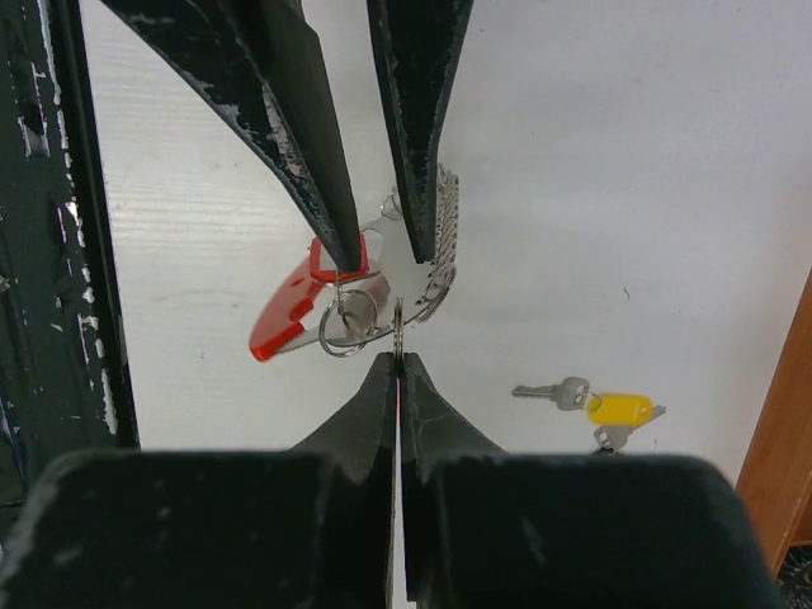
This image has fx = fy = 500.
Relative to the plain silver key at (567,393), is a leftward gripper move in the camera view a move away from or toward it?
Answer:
away from
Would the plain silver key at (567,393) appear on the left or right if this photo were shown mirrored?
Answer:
left
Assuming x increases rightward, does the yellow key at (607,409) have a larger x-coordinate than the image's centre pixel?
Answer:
yes
